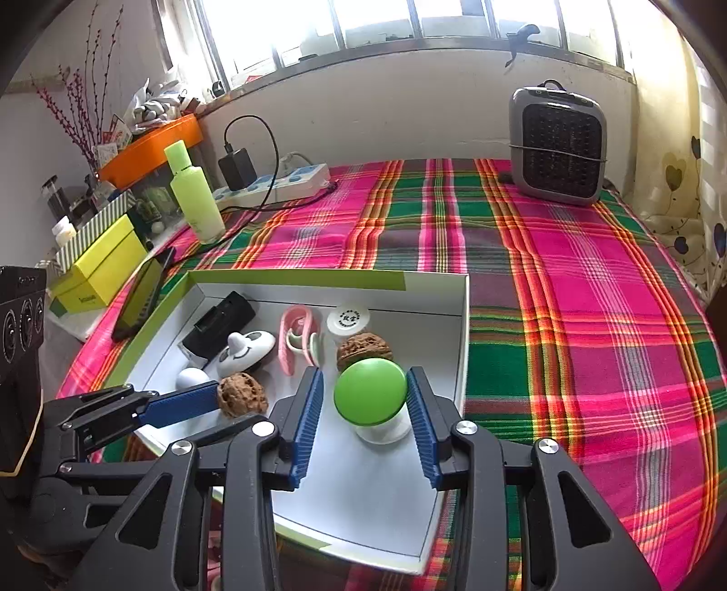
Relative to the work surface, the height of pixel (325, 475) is 0 mm.
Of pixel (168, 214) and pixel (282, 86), pixel (282, 86) is higher.
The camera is 139 mm above the work surface.
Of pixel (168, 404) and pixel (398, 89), pixel (398, 89) is higher.
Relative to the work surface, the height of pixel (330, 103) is 113 mm.
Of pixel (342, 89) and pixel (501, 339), pixel (501, 339) is lower.
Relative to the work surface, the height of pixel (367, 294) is 17 mm.
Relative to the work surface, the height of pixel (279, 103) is 144 mm.
